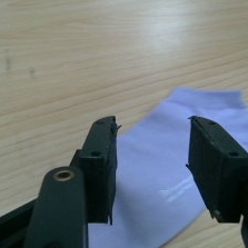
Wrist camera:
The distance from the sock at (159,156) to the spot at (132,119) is 4.1 centimetres.
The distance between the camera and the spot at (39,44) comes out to 25.1 centimetres.
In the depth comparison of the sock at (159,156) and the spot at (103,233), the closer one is the spot at (103,233).
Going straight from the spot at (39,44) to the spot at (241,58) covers 21.7 centimetres.
